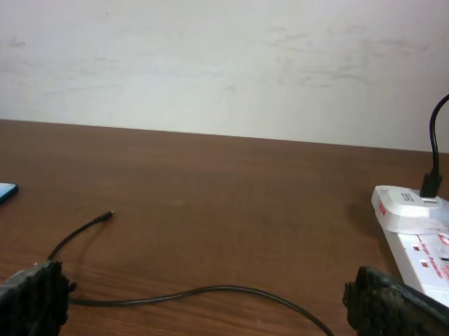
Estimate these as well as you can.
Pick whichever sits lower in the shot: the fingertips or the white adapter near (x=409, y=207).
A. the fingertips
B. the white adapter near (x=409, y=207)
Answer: A
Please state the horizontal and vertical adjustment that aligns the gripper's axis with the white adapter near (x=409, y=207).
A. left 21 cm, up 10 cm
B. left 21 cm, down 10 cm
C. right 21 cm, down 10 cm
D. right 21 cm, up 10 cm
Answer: C
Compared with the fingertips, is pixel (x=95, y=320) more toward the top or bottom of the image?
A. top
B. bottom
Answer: B
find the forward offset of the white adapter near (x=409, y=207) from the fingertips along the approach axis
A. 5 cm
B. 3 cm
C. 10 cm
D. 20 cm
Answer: D
